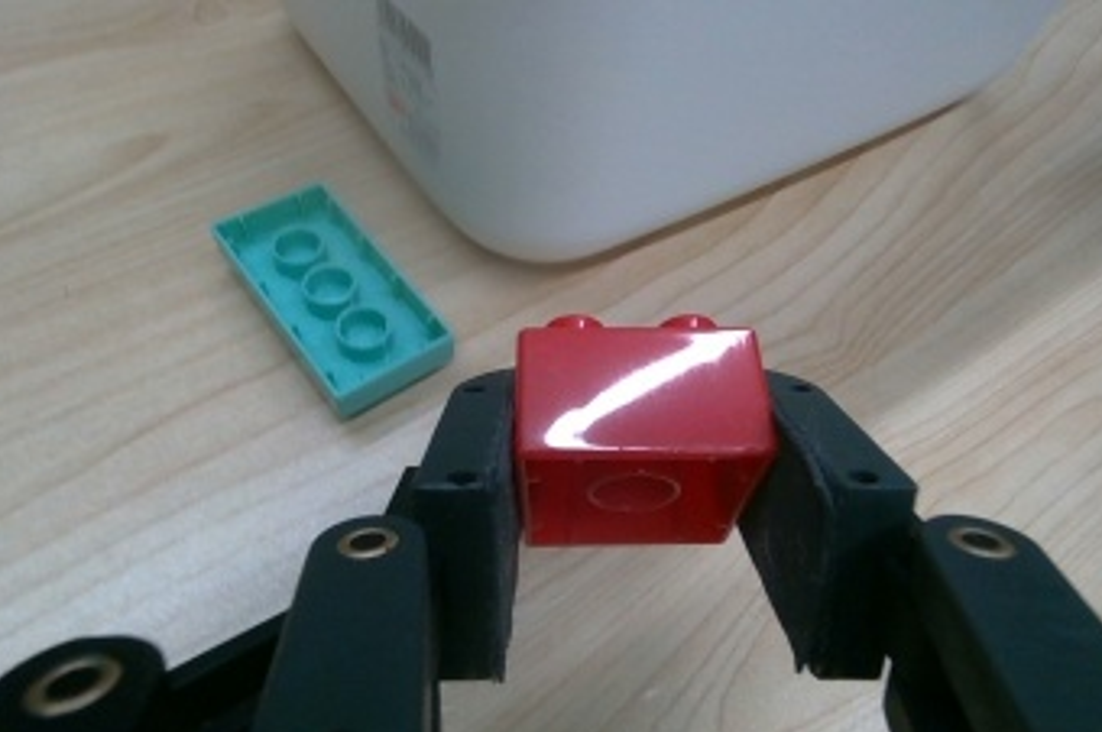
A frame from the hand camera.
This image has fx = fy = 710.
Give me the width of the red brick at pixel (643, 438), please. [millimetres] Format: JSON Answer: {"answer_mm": 33}
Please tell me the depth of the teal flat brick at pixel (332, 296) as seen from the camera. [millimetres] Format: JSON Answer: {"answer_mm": 178}
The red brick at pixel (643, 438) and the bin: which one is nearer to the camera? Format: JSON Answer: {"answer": "red brick"}
